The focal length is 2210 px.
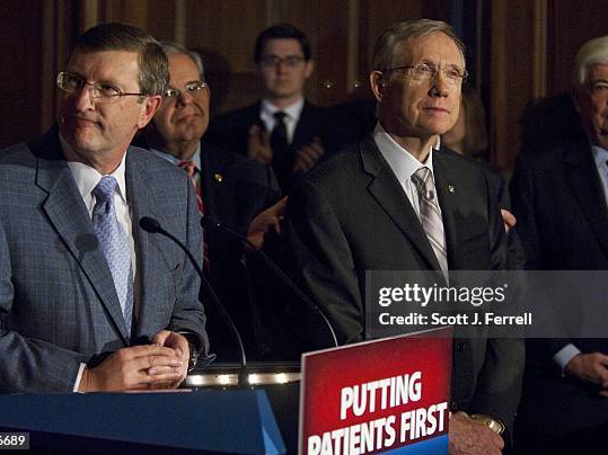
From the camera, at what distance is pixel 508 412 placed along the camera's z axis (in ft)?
18.6

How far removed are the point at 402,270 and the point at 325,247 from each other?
0.24m

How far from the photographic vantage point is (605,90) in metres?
7.59

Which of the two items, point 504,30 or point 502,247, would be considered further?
point 504,30

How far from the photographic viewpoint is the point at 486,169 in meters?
6.92

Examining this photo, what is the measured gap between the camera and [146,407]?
11.1 feet

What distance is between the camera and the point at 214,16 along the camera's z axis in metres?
8.84

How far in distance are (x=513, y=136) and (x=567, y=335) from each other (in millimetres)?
1825

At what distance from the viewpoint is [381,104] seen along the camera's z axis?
5.84 meters

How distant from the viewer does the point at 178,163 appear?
6971 mm

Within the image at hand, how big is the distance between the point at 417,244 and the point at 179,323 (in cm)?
86

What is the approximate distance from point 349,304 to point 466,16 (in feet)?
12.6

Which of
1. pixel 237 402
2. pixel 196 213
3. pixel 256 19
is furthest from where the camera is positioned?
pixel 256 19

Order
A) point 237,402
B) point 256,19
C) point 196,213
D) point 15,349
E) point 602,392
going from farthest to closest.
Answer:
point 256,19
point 602,392
point 196,213
point 15,349
point 237,402

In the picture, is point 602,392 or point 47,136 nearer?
point 47,136

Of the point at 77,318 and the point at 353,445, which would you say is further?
the point at 77,318

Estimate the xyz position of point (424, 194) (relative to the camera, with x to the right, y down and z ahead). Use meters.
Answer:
(0.31, -0.09, 5.75)

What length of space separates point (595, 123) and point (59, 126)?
3155mm

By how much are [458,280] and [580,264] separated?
5.72 ft

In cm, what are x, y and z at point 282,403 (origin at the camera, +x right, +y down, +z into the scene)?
(-3, 27, 340)

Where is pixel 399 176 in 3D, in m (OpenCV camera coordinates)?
(0.25, -0.13, 5.71)

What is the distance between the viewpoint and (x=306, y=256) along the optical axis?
17.5 feet

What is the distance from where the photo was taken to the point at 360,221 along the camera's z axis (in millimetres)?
5471
